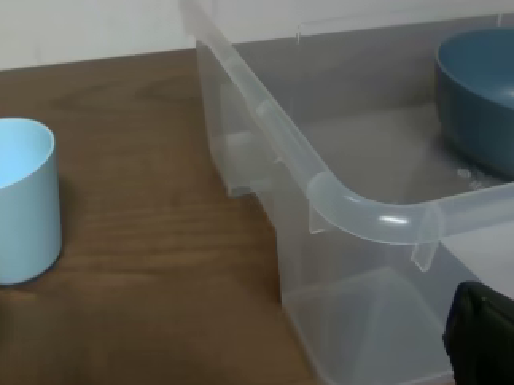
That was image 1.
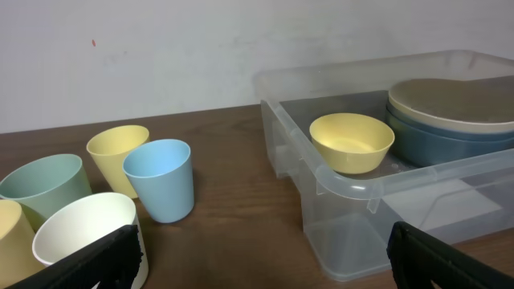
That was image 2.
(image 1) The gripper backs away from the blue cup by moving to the right.
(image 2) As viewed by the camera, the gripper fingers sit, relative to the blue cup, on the right.
